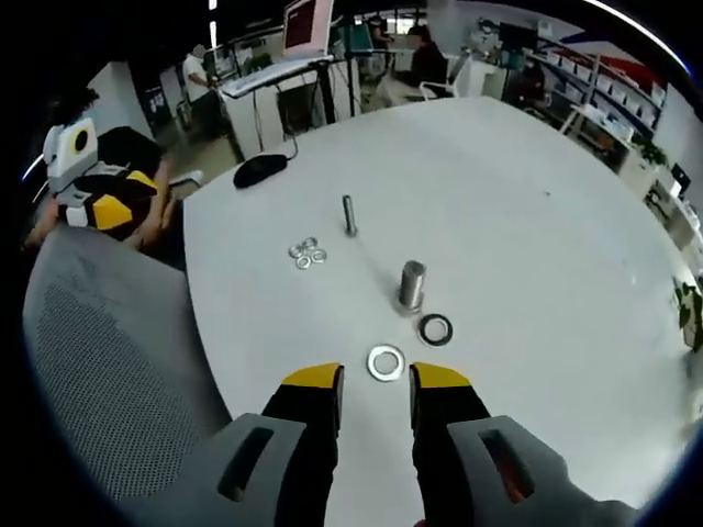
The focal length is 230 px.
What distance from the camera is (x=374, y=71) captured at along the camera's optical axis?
8.417 feet

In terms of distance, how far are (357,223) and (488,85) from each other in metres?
4.040

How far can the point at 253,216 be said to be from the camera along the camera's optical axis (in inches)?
12.81

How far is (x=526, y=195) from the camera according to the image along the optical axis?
33.2cm

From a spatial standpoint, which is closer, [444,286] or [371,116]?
[444,286]

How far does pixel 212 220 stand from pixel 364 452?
15.86 inches

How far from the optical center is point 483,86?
2.571 metres

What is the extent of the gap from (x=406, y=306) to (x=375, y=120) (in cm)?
50.6

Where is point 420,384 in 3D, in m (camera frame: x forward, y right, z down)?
(0.085, 0.021, 0.051)

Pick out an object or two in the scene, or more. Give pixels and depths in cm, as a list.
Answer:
- washer (385, 360): 20.3 cm
- threaded stud (413, 284): 18.7 cm

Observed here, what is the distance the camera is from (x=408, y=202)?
0.322 metres

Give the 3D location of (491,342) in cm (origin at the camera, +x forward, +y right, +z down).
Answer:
(20.4, 12.5, 8.1)

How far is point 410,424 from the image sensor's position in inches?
6.55

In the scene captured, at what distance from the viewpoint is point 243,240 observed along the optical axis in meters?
0.298

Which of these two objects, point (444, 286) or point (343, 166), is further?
point (343, 166)

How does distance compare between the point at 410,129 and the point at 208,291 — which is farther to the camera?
the point at 410,129

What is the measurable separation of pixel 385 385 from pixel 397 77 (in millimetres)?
2354

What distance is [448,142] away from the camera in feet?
1.431
